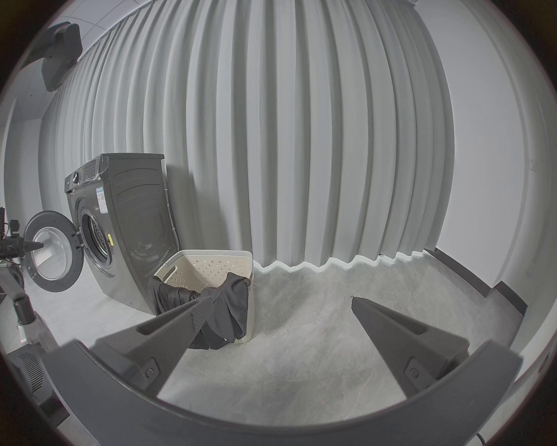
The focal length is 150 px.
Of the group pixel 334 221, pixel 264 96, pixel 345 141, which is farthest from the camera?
pixel 334 221

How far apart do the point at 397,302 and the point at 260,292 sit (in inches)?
33.29

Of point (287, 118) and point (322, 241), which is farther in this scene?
point (322, 241)

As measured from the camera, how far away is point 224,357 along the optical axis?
0.478m

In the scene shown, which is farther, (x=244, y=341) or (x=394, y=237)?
(x=394, y=237)

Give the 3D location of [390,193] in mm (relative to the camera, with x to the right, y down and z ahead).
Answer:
(778, -206, 889)

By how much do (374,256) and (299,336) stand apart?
2.867ft

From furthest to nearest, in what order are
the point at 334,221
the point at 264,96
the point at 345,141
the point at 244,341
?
1. the point at 334,221
2. the point at 345,141
3. the point at 264,96
4. the point at 244,341

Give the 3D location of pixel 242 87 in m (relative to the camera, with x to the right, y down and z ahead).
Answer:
(-0.218, -0.821, 0.711)

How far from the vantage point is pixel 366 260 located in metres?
1.117

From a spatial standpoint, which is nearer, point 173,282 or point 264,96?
point 173,282

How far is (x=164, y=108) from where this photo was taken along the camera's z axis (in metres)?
0.692

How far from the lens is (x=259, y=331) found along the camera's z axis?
616 millimetres

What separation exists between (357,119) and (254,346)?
134.6 centimetres

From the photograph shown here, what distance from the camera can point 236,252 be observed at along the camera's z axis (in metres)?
0.663

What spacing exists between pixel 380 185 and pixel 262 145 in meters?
0.824

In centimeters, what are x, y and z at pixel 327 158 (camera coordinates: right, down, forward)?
(28.9, -38.5, 83.8)

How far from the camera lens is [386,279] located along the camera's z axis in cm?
90.3

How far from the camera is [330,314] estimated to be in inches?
27.65

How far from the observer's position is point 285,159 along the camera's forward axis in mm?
873

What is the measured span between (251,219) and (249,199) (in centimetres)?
13.8

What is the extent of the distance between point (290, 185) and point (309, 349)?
867 mm

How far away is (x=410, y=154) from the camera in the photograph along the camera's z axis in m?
0.774
